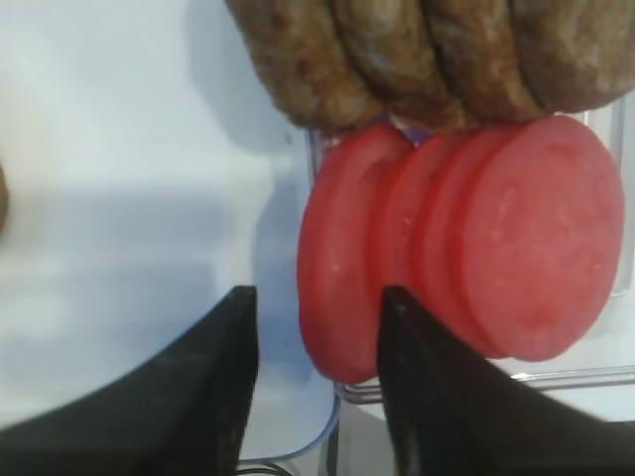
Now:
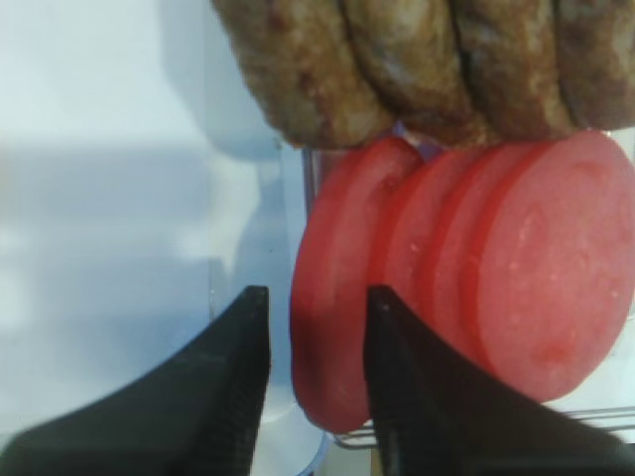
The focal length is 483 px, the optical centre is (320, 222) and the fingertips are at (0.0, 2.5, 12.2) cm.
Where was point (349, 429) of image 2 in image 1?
[356, 382]
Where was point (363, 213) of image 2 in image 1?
[360, 189]
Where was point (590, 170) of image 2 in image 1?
[565, 151]
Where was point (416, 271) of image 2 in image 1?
[408, 241]
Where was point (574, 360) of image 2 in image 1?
[561, 325]
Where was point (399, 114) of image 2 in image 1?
[387, 101]
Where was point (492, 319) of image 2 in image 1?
[478, 282]
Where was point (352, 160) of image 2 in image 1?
[348, 141]
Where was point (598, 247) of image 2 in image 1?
[578, 222]
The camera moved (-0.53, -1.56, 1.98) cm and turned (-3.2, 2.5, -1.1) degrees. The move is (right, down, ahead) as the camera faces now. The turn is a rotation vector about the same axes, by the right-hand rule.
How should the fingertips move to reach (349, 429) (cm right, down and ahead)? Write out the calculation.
In image 1: (356, 382)
Lens distortion: small
Corrected for the turn = (356, 382) rotated by (3.2, -2.5, 1.1) degrees = (332, 353)
Parallax in y = 353 - 429 = -76 px
Pixels from centre = 353 - 222 = 131 px
Depth = (focal length * move down - pixels from centre * move ahead) / parallax = (483 * (-1.56) - 131 * 1.98) / (-76) = (-753.48 - 259.38) / (-76) = -1012.86 / (-76) = 13.3 cm
Right of the camera = (x - centre x) * depth / focal length = (349 - 320) * 13.3 / 483 = 0.8 cm
Down from the camera = (y - centre y) * depth / focal length = (429 - 222) * 13.3 / 483 = 5.7 cm
Offset = (right, down, depth) - fingertips = (0.8, 5.7, 13.3) - (0.0, 2.5, 12.2) = (0.8, 3.2, 1.1) cm
Is that point where the fingertips would close? no
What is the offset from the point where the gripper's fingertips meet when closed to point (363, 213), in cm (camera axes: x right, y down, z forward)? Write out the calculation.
In image 1: (360, 189)
Lens distortion: small
Corrected for the turn = (360, 189) rotated by (3.2, -2.5, 1.1) degrees = (340, 162)
Parallax in y = 162 - 213 = -51 px
Pixels from centre = 162 - 222 = -60 px
Depth = (focal length * move down - pixels from centre * move ahead) / parallax = (483 * (-1.56) - (-60) * 1.98) / (-51) = (-753.48 - (-118.8)) / (-51) = -634.68 / (-51) = 12.4 cm
Right of the camera = (x - centre x) * depth / focal length = (363 - 320) * 12.4 / 483 = 1.1 cm
Down from the camera = (y - centre y) * depth / focal length = (213 - 222) * 12.4 / 483 = -0.2 cm
Offset = (right, down, depth) - fingertips = (1.1, -0.2, 12.4) - (0.0, 2.5, 12.2) = (1.1, -2.7, 0.2) cm
Is that point where the fingertips would close? no
